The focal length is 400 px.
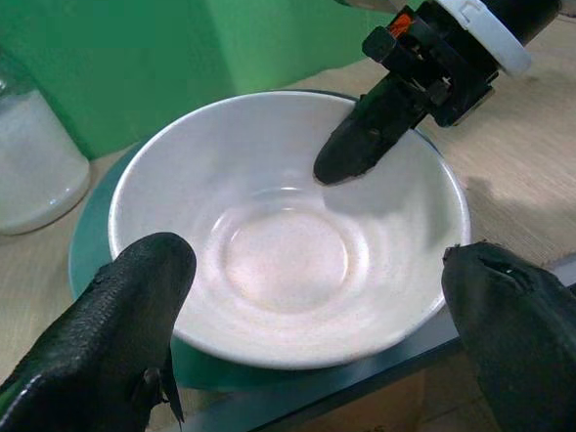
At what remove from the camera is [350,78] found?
400mm

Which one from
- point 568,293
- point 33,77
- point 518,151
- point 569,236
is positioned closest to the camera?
point 568,293

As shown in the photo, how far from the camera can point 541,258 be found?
209 mm

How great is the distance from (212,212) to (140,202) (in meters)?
0.055

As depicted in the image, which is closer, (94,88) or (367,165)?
(367,165)

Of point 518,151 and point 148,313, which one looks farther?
point 518,151

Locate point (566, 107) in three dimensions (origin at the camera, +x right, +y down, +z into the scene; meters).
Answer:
(0.206, -0.081, 0.297)

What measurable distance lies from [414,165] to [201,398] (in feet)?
0.525

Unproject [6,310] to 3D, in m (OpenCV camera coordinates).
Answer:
(-0.193, 0.065, 0.269)

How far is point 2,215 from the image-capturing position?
0.321m

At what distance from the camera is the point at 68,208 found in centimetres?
34.3

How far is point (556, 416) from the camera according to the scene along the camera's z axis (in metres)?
0.062

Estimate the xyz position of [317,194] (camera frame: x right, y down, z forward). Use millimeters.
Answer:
(18, -13, 253)

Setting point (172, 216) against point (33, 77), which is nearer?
point (172, 216)

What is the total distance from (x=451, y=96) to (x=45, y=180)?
312 mm

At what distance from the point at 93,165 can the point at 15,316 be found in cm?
17.9

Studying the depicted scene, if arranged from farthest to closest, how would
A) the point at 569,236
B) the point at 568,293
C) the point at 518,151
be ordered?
the point at 518,151 → the point at 569,236 → the point at 568,293

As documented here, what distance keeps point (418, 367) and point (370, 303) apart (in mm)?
38

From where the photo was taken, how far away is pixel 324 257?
23.0cm

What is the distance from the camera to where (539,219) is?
228 mm

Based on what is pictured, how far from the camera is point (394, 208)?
223 millimetres

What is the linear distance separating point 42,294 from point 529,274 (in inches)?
11.63

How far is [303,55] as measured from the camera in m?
0.419
